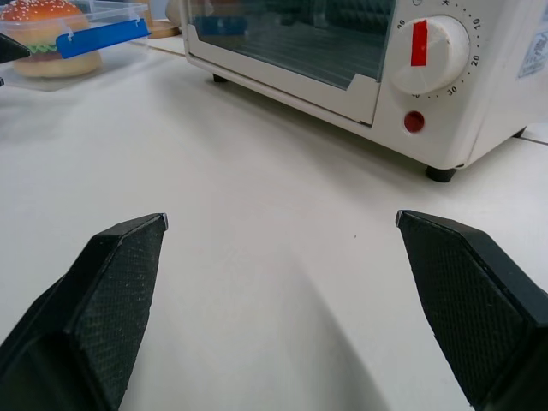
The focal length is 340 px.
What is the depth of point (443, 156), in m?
0.203
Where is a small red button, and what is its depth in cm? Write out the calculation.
Position in the image: (413, 122)
Edge pixels: (414, 111), (414, 133)
Apparent size = 133 - 111 = 22 px
True size ≈ 1.3 cm
Depth = focal length * true size / apparent size = 340 * 1.3 / 22 = 20.1 cm
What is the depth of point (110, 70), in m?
0.468
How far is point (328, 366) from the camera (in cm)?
12.4
